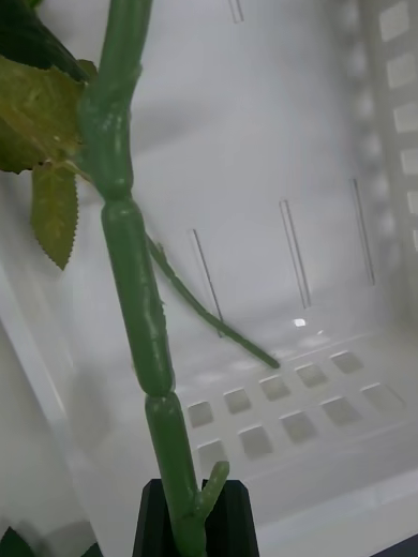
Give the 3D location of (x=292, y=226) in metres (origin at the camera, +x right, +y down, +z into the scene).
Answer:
(0.052, -0.033, 0.269)

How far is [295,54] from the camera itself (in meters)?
0.245

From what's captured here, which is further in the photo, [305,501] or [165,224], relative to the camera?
[165,224]

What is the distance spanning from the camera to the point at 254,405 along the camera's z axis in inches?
10.42

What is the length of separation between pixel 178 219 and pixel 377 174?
0.424 feet

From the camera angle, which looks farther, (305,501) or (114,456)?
(114,456)

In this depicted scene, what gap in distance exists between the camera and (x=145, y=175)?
0.799 ft

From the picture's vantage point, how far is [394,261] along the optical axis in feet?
0.943

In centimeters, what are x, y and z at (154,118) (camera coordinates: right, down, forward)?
(-3.1, -9.1, 23.8)

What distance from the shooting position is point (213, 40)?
235mm

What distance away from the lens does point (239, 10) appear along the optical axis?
0.234 meters

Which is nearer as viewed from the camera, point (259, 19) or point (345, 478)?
point (345, 478)

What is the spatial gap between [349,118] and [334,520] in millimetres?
221

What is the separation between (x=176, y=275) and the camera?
26.2cm

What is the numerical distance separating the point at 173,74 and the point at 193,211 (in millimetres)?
77

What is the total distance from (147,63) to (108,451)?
228mm

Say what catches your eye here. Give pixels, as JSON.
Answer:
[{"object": "held rose stem", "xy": [129, 260]}]

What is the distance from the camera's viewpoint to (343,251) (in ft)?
0.918
